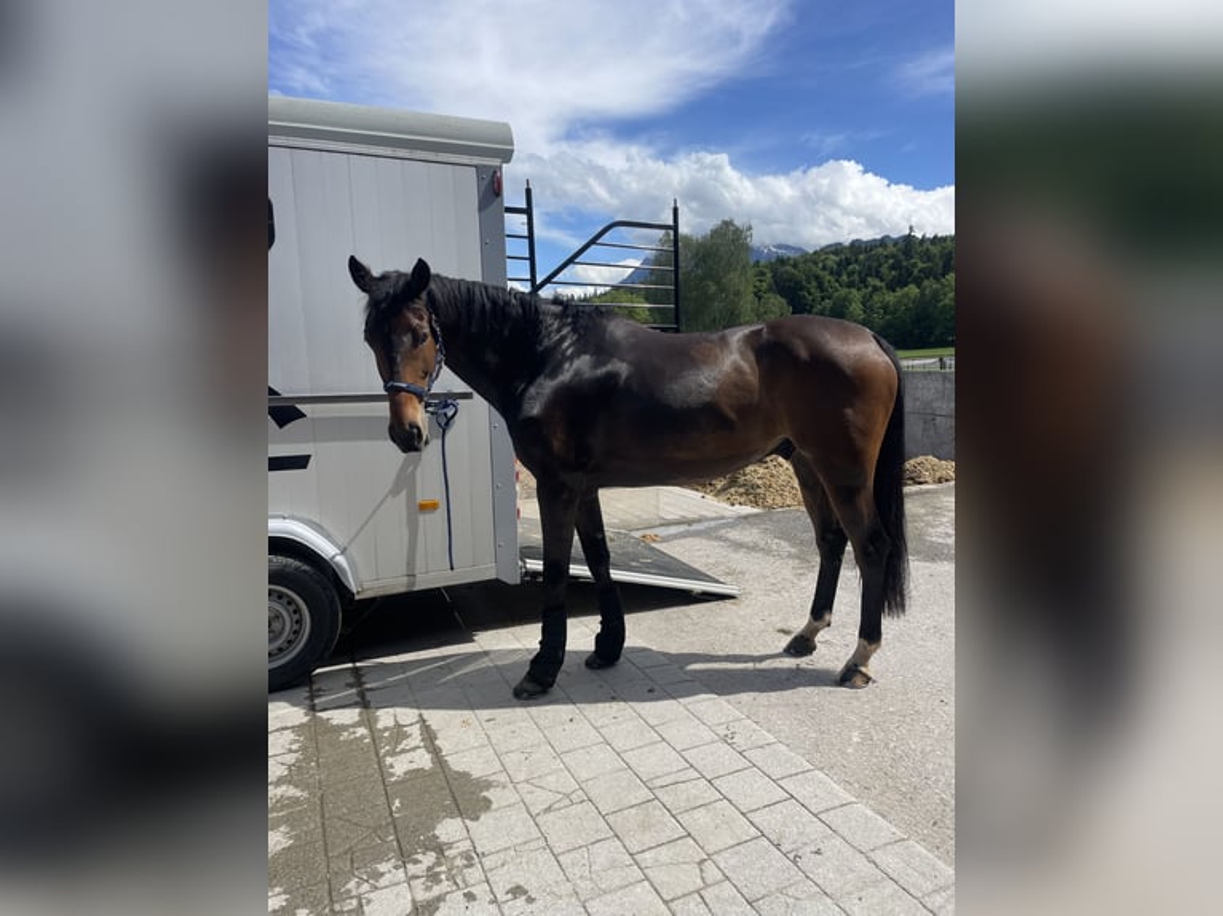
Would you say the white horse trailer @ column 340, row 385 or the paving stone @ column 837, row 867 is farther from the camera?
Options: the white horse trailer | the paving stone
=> the white horse trailer
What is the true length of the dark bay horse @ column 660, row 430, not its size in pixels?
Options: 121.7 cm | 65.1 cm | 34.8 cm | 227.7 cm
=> 227.7 cm
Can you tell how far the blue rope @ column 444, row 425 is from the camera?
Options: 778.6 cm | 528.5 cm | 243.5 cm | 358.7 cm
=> 358.7 cm
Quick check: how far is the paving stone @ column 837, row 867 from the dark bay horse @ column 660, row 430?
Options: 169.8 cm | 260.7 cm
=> 169.8 cm
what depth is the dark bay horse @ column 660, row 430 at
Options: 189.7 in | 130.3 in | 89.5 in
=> 130.3 in
